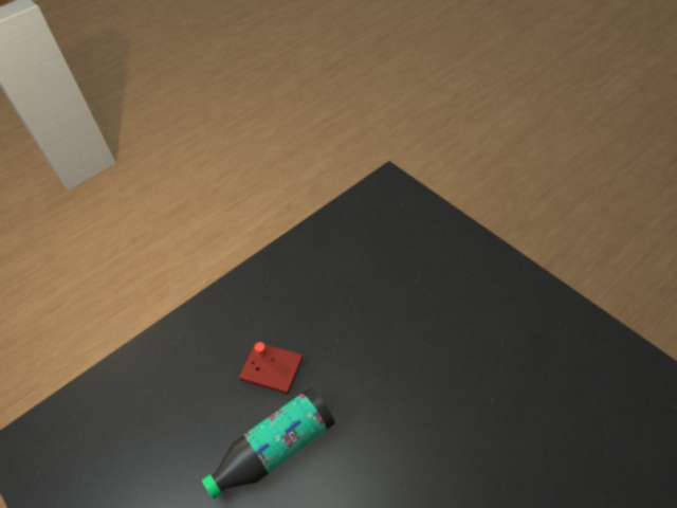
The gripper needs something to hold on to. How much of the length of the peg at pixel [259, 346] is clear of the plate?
2 cm.
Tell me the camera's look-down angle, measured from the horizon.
52 degrees.
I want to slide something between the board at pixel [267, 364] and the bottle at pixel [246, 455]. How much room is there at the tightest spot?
3 cm.
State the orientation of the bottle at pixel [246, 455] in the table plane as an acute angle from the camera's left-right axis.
37 degrees.
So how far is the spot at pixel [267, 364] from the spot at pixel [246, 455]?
17 cm.
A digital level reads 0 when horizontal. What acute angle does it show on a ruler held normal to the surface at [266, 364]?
89 degrees.
